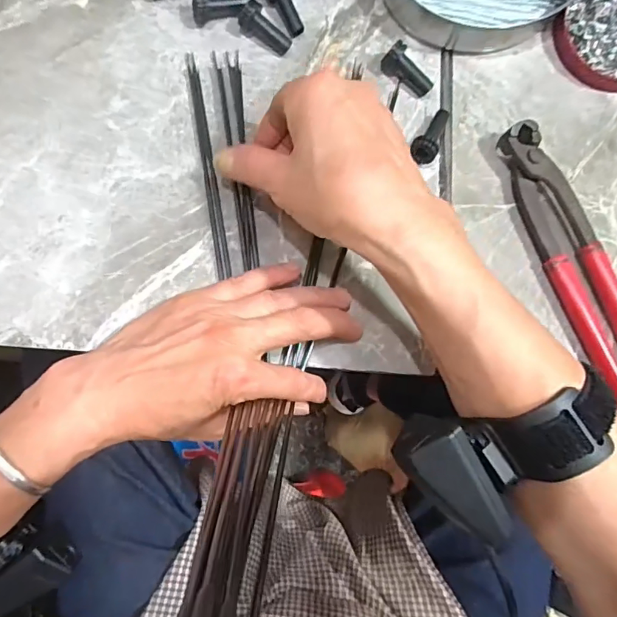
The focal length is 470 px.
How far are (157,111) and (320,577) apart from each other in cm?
42.9

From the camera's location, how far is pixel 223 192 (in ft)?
1.031

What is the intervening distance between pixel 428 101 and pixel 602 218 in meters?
0.142

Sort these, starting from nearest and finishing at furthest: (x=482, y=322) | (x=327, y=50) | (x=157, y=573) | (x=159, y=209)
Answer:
(x=482, y=322)
(x=159, y=209)
(x=327, y=50)
(x=157, y=573)

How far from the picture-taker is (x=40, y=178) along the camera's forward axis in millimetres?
297

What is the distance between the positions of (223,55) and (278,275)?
0.536 feet

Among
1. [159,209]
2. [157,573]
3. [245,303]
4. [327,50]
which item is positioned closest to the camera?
[245,303]

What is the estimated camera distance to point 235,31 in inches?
13.43

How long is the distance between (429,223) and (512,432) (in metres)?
0.106

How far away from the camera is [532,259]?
340mm

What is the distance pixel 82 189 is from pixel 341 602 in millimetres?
410

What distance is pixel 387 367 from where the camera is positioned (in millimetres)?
310

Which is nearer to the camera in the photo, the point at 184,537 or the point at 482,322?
the point at 482,322

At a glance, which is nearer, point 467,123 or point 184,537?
point 467,123

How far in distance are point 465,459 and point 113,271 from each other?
0.230m

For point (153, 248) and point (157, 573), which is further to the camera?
point (157, 573)

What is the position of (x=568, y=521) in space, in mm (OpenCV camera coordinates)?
(124, 104, 239)

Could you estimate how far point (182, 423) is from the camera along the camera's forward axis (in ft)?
0.825

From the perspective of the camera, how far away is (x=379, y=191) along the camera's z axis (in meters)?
0.228

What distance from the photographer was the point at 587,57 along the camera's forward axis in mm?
366

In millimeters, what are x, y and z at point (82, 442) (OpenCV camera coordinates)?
(-122, 72, 237)

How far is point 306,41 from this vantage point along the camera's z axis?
34.7 cm

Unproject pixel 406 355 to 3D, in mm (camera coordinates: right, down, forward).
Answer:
(62, 32, 315)
